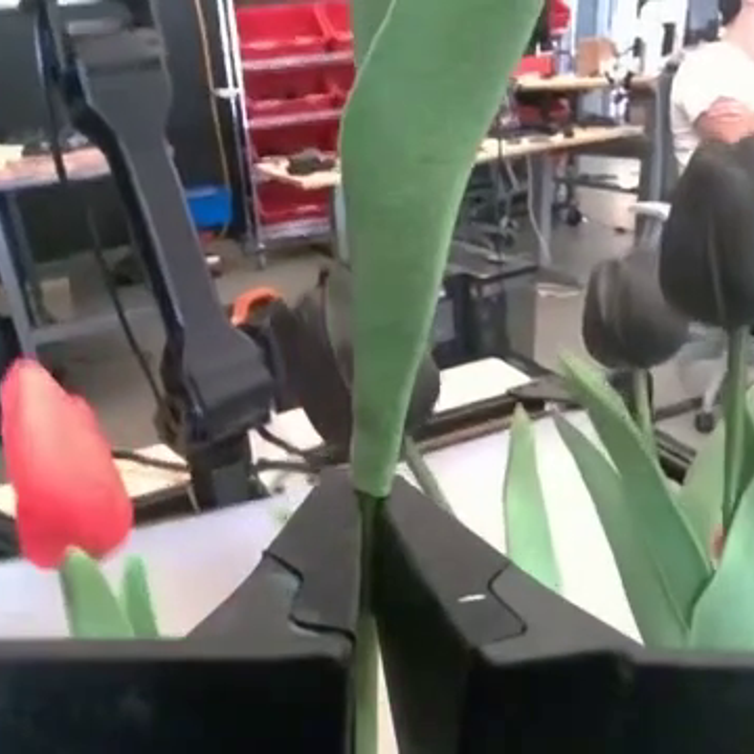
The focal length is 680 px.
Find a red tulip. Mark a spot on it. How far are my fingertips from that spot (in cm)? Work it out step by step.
Where the fingertips would meet: pixel (372, 496), depth ≈ 10.9 cm
Red tulip: pixel (74, 503), depth ≈ 14.2 cm
Forward = object depth − fingertip depth = 14.2 − 10.9 = 3.3 cm
Right of the fingertips ≈ -6.0 cm
Down from the fingertips ≈ 0.7 cm
Total distance = √(forward² + right² + down²) = √(3.3² + (-6.0)² + 0.7²) = 6.9 cm
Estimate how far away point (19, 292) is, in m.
2.520
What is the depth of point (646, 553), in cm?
19.2
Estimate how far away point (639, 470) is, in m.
0.182
